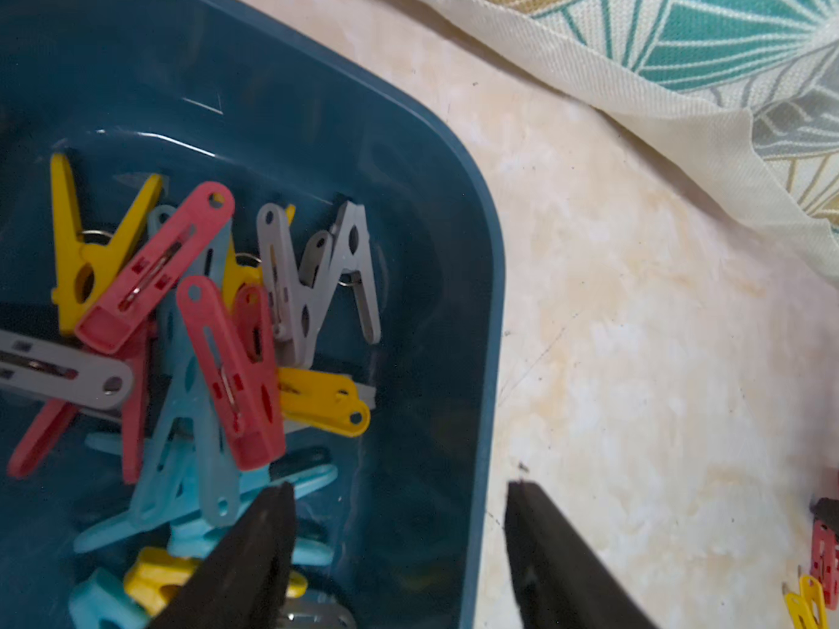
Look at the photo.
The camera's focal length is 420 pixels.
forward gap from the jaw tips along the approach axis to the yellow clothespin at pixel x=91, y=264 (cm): 5.6
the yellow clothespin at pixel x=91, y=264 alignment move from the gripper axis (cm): left 9.7, up 3.1
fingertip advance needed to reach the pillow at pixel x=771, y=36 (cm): 11.4
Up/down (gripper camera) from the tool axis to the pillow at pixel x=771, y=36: up
